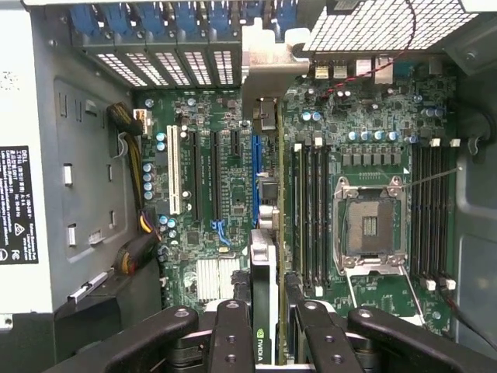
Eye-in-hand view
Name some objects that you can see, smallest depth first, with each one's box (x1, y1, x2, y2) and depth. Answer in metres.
black cable bundle: [106, 102, 143, 136]; 0.237 m
white PCI slot: [166, 126, 182, 214]; 0.294 m
black memory slot: [290, 149, 302, 273]; 0.296 m
black memory slot: [189, 131, 202, 221]; 0.300 m
black memory slot: [210, 131, 221, 221]; 0.302 m
blue PCIe slot: [252, 135, 262, 228]; 0.303 m
black memory slot: [314, 148, 323, 286]; 0.304 m
black memory slot: [321, 146, 331, 287]; 0.310 m
green motherboard: [136, 64, 457, 334]; 0.311 m
black memory slot: [303, 146, 315, 287]; 0.311 m

